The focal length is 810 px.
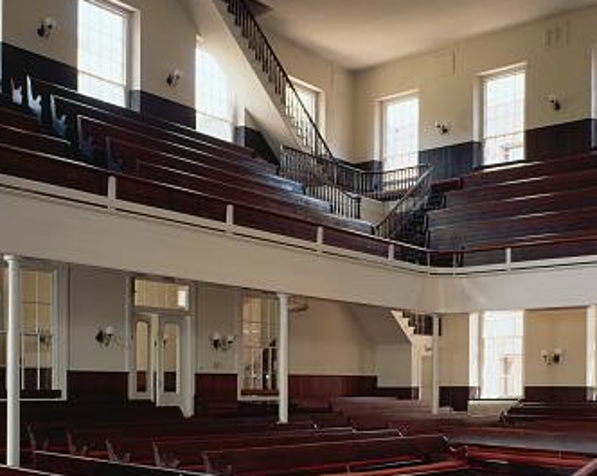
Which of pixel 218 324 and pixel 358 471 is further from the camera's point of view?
pixel 218 324

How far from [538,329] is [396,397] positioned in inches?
130

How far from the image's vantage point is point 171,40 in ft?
50.6

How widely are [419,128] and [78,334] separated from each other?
375 inches

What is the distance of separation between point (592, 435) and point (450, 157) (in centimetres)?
990

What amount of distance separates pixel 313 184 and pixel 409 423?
740cm

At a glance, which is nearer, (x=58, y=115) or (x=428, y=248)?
(x=58, y=115)

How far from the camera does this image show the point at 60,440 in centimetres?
873

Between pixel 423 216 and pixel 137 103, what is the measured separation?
229 inches

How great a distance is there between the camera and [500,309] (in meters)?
12.8

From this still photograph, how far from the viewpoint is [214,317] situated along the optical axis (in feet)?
44.8

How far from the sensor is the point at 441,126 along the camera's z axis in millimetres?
17723

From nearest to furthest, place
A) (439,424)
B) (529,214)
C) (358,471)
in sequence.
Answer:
(358,471)
(439,424)
(529,214)

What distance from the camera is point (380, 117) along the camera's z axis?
19.1 metres

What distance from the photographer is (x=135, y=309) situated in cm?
1255

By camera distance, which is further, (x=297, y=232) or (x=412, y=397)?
(x=412, y=397)

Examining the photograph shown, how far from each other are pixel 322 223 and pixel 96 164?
3.39 meters

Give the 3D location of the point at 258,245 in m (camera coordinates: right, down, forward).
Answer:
(-0.52, 0.11, 10.91)

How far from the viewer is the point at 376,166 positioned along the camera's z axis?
62.4 feet

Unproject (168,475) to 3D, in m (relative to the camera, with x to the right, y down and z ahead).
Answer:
(-0.85, 1.55, 5.29)

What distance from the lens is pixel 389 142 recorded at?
19038mm

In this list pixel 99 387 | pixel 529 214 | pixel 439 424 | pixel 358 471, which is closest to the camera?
pixel 358 471

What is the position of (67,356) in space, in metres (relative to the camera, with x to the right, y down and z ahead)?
(-3.19, 1.67, 11.54)
